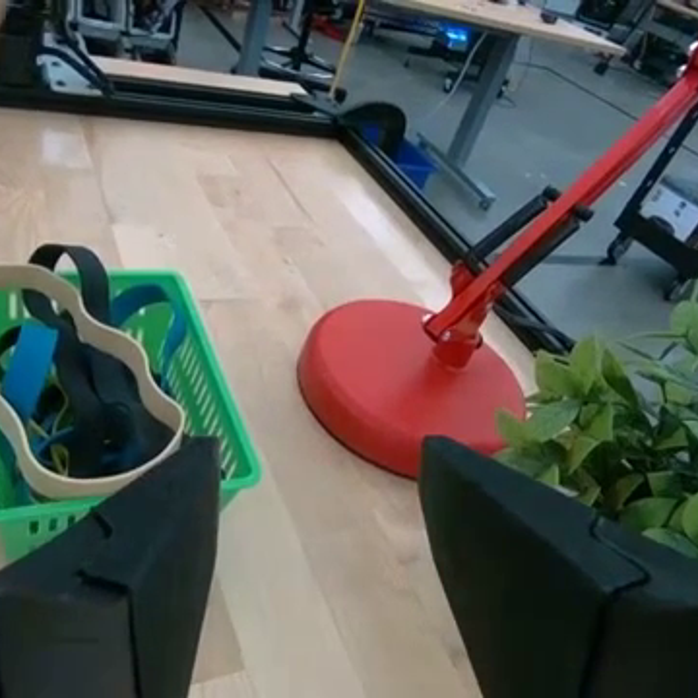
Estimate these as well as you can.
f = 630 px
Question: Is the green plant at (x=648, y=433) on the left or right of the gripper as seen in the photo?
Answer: right

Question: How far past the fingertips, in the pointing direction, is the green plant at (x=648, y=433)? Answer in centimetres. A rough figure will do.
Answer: 12 centimetres

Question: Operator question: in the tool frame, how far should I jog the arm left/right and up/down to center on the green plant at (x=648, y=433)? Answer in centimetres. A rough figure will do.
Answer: right 14 centimetres / down 6 centimetres

